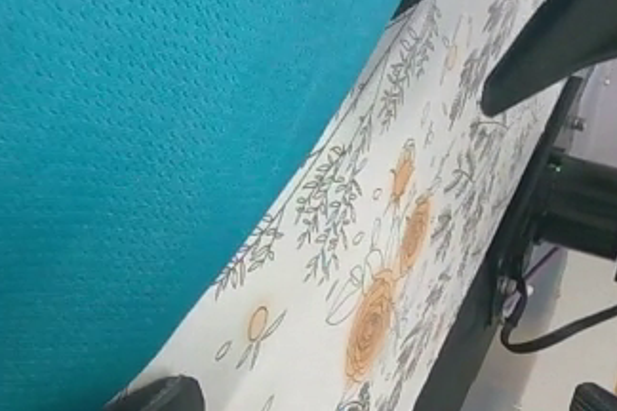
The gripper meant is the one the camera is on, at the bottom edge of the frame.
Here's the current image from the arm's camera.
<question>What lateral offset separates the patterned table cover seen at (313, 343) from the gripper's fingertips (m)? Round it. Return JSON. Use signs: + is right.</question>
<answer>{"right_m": -0.02}</answer>
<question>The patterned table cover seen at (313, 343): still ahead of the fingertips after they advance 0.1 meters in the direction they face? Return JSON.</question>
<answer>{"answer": false}</answer>
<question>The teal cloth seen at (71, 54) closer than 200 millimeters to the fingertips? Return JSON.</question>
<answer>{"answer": true}</answer>
